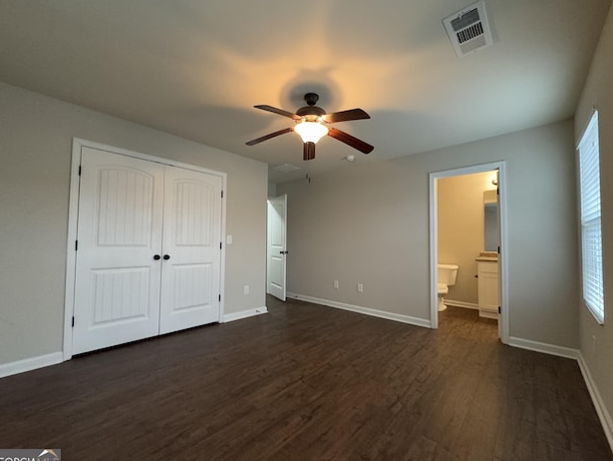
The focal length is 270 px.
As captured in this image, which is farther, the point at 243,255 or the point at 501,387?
the point at 243,255

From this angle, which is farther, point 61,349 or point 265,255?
point 265,255

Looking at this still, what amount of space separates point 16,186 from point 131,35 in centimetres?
166

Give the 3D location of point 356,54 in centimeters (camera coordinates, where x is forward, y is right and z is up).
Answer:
(180, 34, 119)

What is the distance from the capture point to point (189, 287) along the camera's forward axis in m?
3.37

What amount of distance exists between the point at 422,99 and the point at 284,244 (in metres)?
3.32

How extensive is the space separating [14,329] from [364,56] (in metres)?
3.48

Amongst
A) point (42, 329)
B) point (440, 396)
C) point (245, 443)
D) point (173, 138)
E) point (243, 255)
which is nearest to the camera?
point (245, 443)

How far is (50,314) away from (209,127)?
234 centimetres

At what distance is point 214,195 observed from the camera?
3.62m

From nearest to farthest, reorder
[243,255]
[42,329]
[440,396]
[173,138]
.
[440,396]
[42,329]
[173,138]
[243,255]

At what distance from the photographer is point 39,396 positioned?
189cm

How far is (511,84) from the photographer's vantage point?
2115mm

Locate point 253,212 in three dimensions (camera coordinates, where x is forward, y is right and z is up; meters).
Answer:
(4.10, -0.82, 0.28)

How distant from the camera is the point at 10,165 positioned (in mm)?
2208

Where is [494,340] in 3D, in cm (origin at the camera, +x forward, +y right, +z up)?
(301, 216, -126)

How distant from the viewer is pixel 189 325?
3355mm

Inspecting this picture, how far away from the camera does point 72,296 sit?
251 cm

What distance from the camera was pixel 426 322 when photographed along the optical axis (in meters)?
3.50

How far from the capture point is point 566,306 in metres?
2.62

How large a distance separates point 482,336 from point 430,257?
108 cm

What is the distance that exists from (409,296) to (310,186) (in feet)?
8.55

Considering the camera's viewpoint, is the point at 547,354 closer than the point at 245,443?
No
